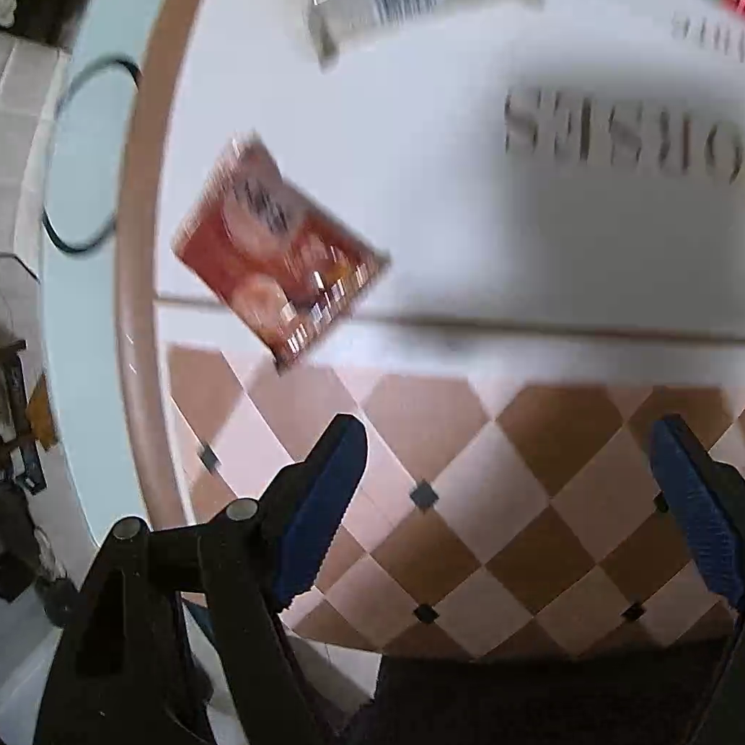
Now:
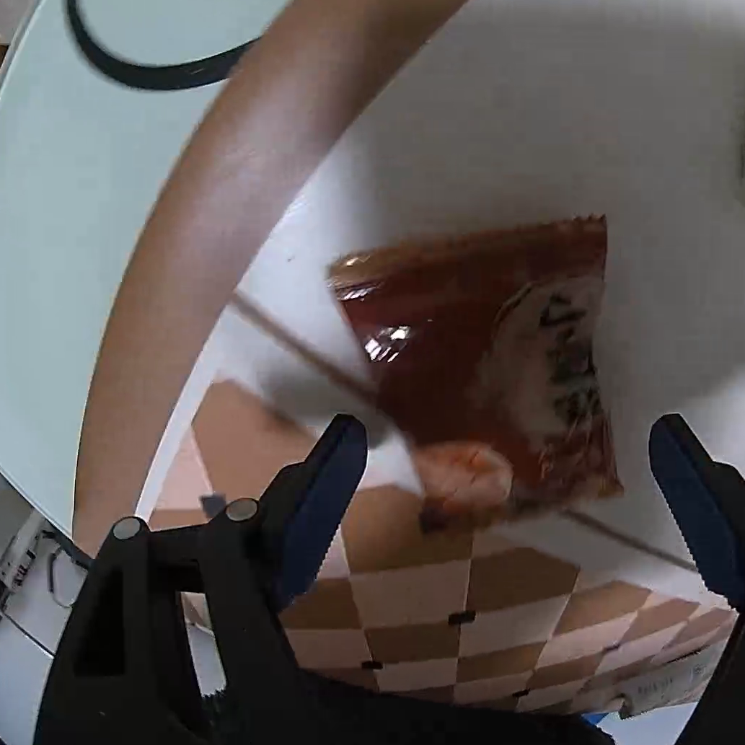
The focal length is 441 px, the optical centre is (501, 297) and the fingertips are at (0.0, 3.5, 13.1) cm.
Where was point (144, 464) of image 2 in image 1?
[162, 433]
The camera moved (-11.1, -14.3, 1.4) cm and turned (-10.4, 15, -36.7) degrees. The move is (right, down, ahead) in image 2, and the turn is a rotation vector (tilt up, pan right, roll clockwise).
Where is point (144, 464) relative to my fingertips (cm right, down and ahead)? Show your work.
Same point in image 1: (162, 433)
Lens distortion: too large to triangulate
Depth: about 12.6 cm
Right of the camera: about -14.7 cm
Down from the camera: about 6.9 cm
From the fingertips = (right, down, depth) - fingertips = (-14.7, 6.9, 12.6) - (0.0, 3.5, 13.1) = (-14.7, 3.4, -0.5) cm
Would the fingertips close on that exact spot? no
